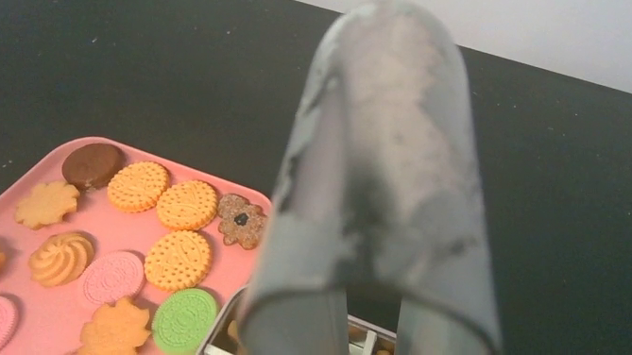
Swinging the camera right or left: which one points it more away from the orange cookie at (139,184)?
right
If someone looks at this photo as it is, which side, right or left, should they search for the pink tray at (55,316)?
left
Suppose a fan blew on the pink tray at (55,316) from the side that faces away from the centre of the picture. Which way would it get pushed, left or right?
right
